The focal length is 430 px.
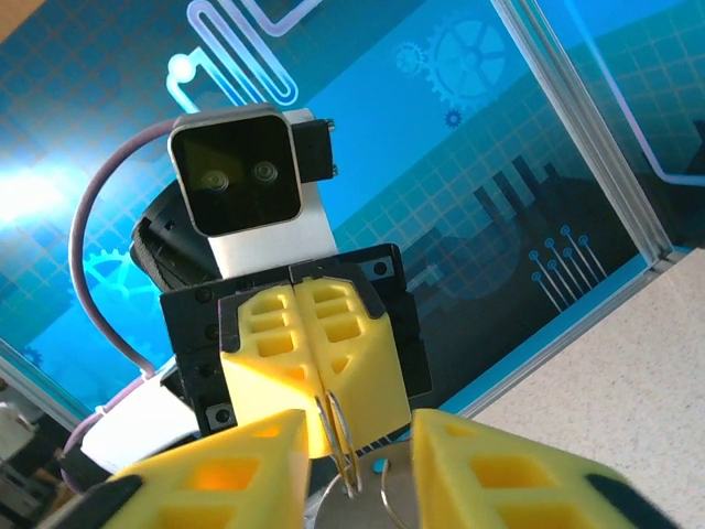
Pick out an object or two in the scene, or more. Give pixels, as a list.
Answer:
- held rings (348, 454)

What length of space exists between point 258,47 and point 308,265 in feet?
2.004

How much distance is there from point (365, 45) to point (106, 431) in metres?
0.626

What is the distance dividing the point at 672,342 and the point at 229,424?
0.686m

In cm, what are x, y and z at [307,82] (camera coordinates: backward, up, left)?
(-68.2, 29.7, 7.3)

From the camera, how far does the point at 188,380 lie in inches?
6.70

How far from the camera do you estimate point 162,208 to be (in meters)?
0.230

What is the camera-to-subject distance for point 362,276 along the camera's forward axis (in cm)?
15.3

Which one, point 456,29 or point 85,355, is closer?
point 456,29

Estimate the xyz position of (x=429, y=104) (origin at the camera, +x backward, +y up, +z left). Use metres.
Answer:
(-0.713, 0.273, -0.124)

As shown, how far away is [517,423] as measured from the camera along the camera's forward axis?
69.5 cm

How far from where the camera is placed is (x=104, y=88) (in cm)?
64.9

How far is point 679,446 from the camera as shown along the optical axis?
0.511 meters

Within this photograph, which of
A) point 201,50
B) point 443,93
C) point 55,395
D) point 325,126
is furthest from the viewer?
point 55,395

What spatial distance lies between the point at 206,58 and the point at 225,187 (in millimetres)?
604

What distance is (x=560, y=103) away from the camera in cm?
72.2

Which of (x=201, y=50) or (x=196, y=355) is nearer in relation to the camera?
(x=196, y=355)

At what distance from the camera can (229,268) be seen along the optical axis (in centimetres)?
17.8
